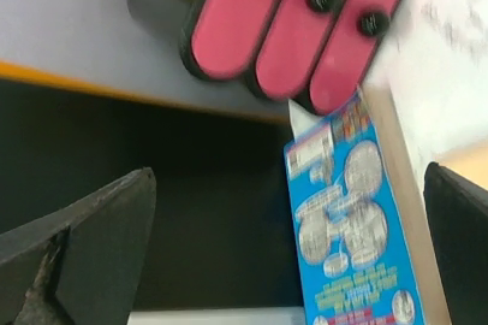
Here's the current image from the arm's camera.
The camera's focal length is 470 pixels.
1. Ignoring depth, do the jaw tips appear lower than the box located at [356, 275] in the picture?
No.
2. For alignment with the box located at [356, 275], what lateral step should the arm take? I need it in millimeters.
From here, 52 mm right.
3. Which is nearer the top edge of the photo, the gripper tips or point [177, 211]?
The gripper tips are closer to the top edge than point [177, 211].
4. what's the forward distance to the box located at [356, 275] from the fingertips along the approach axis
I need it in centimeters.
Approx. 6 cm.
